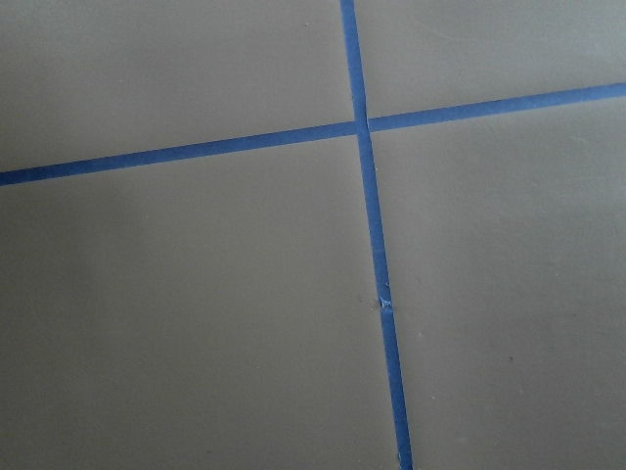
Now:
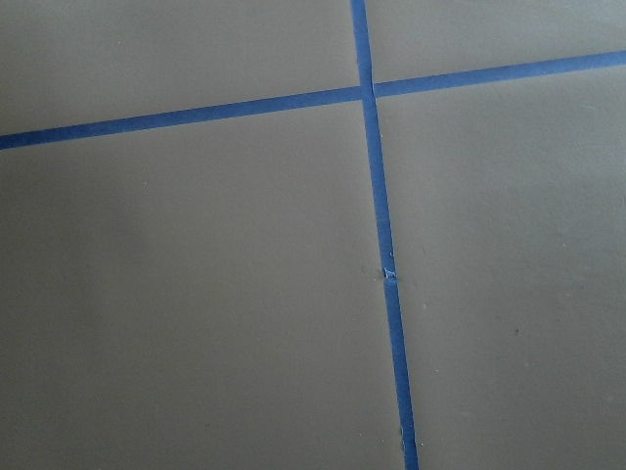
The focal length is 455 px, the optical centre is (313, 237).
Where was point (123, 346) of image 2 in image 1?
[126, 375]
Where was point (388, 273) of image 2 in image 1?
[384, 303]
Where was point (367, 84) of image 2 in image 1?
[361, 119]
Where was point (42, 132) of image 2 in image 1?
[46, 168]
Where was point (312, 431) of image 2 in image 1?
[311, 457]
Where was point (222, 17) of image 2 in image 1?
[220, 55]
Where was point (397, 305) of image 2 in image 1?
[393, 334]
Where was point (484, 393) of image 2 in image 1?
[480, 419]
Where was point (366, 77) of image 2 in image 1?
[360, 113]
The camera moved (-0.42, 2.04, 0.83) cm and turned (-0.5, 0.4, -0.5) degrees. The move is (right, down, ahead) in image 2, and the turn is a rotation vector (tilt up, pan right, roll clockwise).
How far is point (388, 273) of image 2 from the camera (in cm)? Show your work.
In image 1: (384, 303)
Lens distortion: small
Without the rotation = (384, 303) rotated by (0.5, -0.4, 0.5) degrees = (380, 299)
Parallax in y = 299 - 273 = 26 px
Pixels from centre = 299 - 237 = 62 px
Depth = (focal length * move down - pixels from centre * move ahead) / parallax = (455 * 2.04 - 62 * 0.83) / 26 = (928.2 - 51.46) / 26 = 876.74 / 26 = 33.7 cm
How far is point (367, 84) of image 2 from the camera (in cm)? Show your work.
In image 1: (361, 119)
Lens distortion: small
Without the rotation = (361, 119) rotated by (0.5, -0.4, 0.5) degrees = (359, 115)
Parallax in y = 115 - 84 = 31 px
Pixels from centre = 115 - 237 = -122 px
Depth = (focal length * move down - pixels from centre * move ahead) / parallax = (455 * 2.04 - (-122) * 0.83) / 31 = (928.2 - (-101.26)) / 31 = 1029.46 / 31 = 33.2 cm
